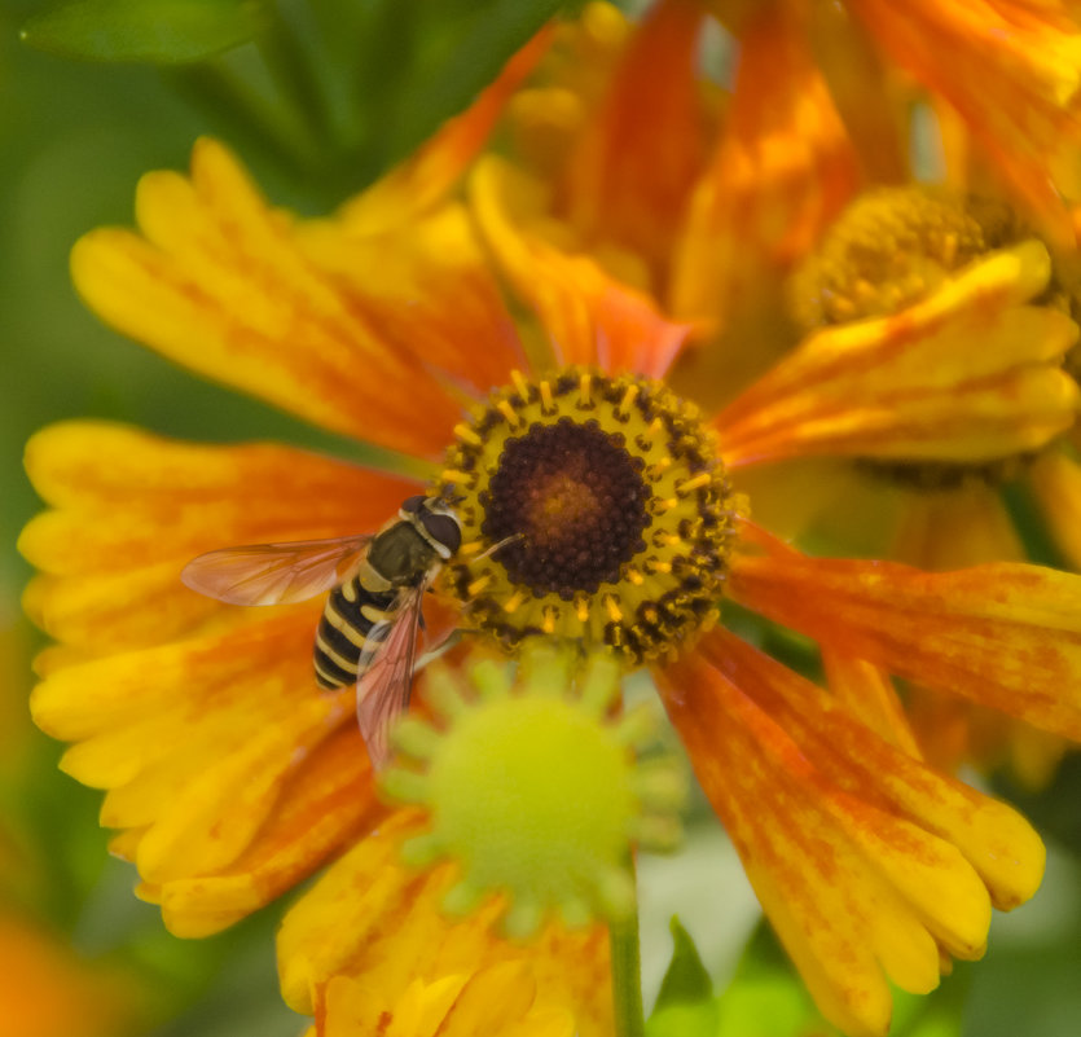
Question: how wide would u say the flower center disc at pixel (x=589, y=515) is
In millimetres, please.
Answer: 15 mm

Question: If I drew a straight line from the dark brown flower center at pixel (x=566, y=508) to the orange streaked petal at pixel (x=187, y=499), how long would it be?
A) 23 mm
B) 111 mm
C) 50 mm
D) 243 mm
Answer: A

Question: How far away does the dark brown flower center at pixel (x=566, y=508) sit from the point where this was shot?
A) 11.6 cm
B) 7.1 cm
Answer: A

